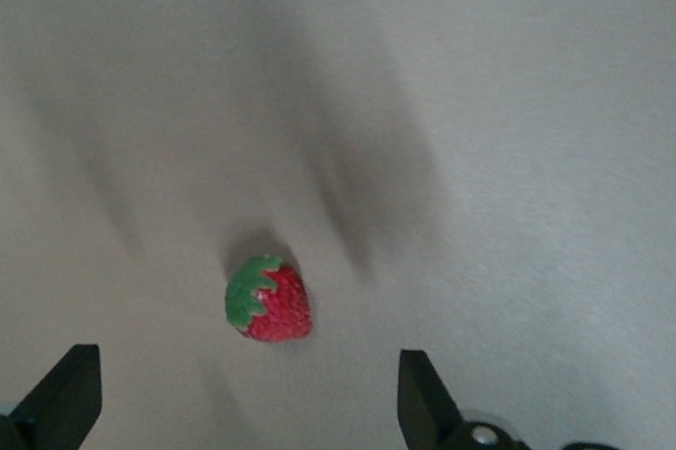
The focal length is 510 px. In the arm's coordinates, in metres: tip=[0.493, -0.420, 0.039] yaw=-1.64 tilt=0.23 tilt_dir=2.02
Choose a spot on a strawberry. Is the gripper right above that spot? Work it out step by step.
Strawberry: at (268, 308)
Where the gripper would land: (266, 344)
Error right in the picture ≈ 0.002 m
Error up in the picture ≈ 0.015 m
Picture right, in the arm's axes = (cos(yaw), sin(yaw)) = (cos(-1.64), sin(-1.64)) = (-0.069, -0.998)
Picture up, in the arm's axes = (-sin(yaw), cos(yaw)) = (0.998, -0.069)
Move = error right × picture right + error up × picture up = 0.002 × (-0.069, -0.998) + 0.015 × (0.998, -0.069) = (0.015, -0.003) m
Target = tip + move = (0.493, -0.420) + (0.015, -0.003) = (0.508, -0.423) m
Length of the move = √(0.015² + (-0.003)²) = 0.015 m
Lined up (within 0.02 m)? 0.015 < 0.02, so yes
